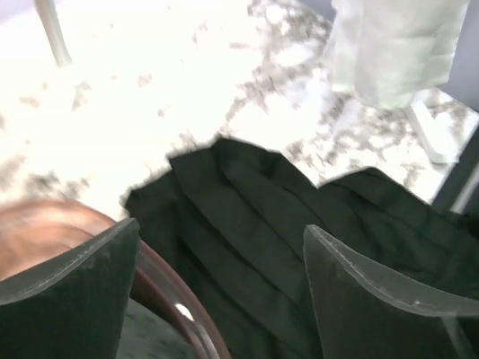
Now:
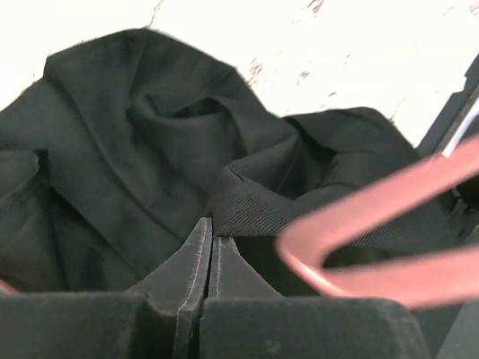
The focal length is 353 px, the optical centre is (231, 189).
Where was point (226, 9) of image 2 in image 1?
[274, 118]
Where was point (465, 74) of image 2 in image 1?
[460, 157]
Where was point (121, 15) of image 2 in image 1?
[206, 123]
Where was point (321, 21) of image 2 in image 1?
[340, 123]
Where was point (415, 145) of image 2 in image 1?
[428, 203]
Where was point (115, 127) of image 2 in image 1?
[202, 184]
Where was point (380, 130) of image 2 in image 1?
[392, 184]
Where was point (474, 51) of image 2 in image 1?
[464, 139]
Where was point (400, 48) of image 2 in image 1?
[403, 138]
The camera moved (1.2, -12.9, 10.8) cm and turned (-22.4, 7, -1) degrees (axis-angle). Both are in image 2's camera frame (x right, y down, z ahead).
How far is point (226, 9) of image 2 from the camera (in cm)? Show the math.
Match in image 1: (274, 118)
Lens distortion: small
With the camera's turn undone = (274, 118) rotated by (22.4, -7, 1) degrees = (237, -45)
Shift in y = -45 - 9 = -54 px
Pixels from centre = -45 - 189 = -234 px
Depth = (focal length * move down - pixels from centre * move ahead) / shift = (353 * (-12.9) - (-234) * 10.8) / (-54) = (-4553.7 - (-2527.2)) / (-54) = -2026.5 / (-54) = 37.5 cm
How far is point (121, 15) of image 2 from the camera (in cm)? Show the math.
Match in image 1: (206, 123)
Lens distortion: small
With the camera's turn undone = (206, 123) rotated by (22.4, -7, 1) degrees = (156, -44)
Shift in y = -44 - 15 = -59 px
Pixels from centre = -44 - 189 = -233 px
Depth = (focal length * move down - pixels from centre * move ahead) / shift = (353 * (-12.9) - (-233) * 10.8) / (-59) = (-4553.7 - (-2516.4)) / (-59) = -2037.3 / (-59) = 34.5 cm
